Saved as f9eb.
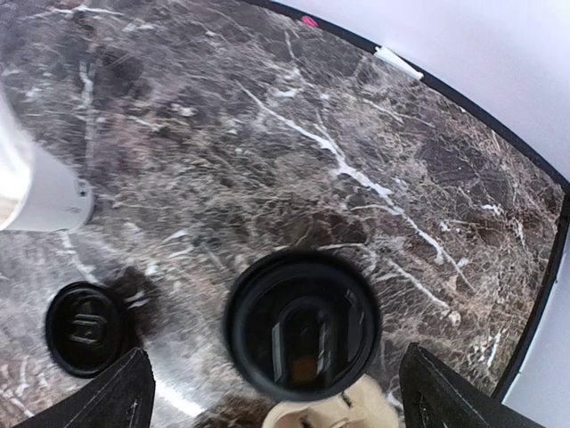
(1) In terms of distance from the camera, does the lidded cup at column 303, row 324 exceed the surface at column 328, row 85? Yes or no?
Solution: no
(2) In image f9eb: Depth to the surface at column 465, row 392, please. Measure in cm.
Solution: around 6.0 cm
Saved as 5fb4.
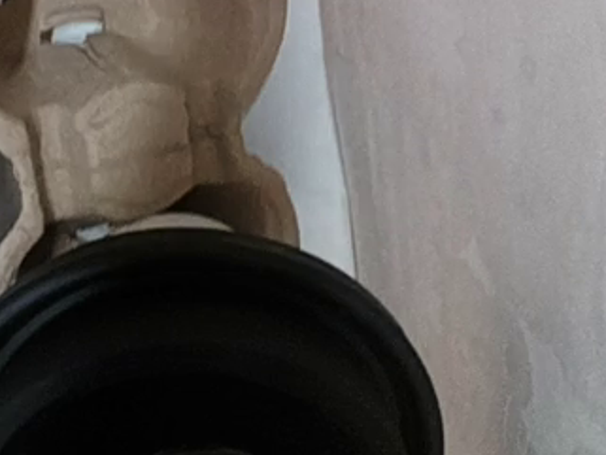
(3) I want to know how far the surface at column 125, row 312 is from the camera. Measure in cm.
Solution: around 8.1 cm
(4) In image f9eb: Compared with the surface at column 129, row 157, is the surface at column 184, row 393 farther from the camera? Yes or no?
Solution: no
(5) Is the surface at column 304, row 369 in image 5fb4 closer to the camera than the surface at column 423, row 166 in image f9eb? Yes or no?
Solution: yes
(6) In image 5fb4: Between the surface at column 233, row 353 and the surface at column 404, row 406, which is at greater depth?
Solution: the surface at column 404, row 406
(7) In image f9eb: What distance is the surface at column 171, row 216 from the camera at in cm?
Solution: around 28.1 cm
